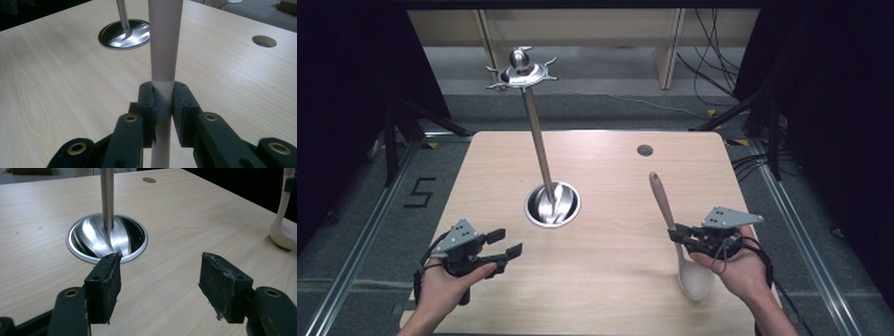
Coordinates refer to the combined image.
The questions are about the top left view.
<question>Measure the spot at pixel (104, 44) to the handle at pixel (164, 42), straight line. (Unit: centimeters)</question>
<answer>roughly 32.3 centimeters</answer>
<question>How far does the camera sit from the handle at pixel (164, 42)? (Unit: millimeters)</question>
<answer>The handle at pixel (164, 42) sits about 68 millimeters away.</answer>
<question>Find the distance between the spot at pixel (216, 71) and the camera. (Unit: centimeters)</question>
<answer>28.9 centimeters.</answer>
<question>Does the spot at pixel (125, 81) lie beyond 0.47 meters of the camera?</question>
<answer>No.</answer>
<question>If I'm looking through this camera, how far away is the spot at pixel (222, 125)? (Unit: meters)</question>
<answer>About 0.060 meters from the camera.</answer>
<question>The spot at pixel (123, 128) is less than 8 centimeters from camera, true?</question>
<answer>Yes.</answer>
